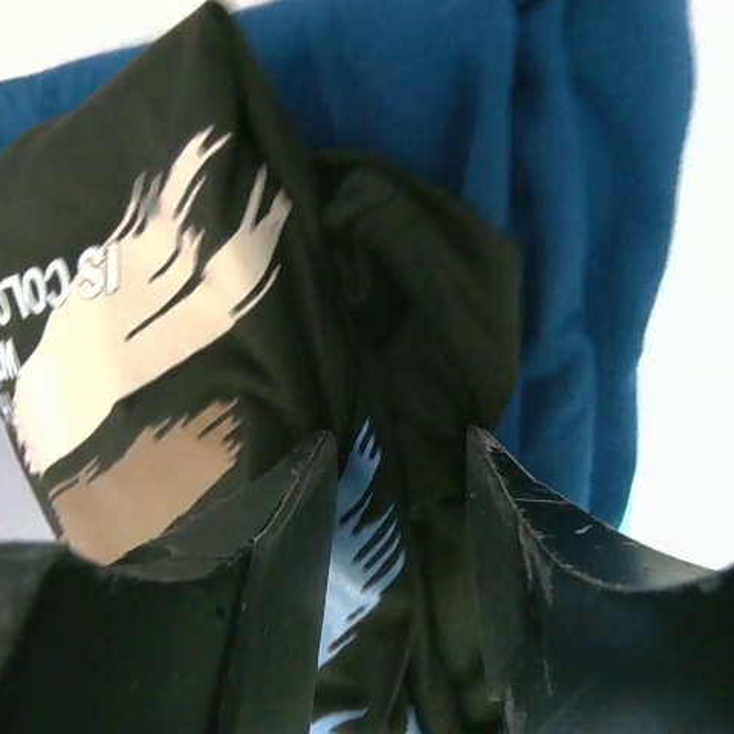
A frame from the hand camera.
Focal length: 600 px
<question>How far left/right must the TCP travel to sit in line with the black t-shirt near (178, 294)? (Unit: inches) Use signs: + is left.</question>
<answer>2.2</answer>
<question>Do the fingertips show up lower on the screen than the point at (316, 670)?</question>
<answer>no</answer>
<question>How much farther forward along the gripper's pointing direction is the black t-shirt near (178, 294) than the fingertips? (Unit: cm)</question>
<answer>3.1</answer>
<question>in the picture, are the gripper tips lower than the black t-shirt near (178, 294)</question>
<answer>yes</answer>
